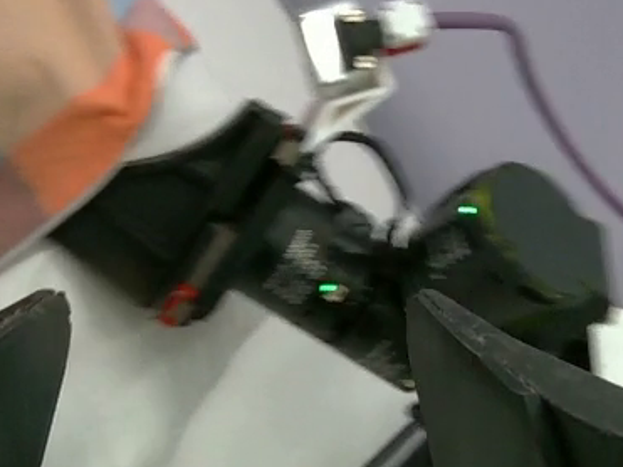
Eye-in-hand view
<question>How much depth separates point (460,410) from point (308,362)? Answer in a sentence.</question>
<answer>My estimate is 476 millimetres.</answer>
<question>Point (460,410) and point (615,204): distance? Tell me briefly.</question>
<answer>approx 634 millimetres</answer>
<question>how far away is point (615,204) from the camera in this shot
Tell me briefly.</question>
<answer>Estimated at 683 millimetres.</answer>
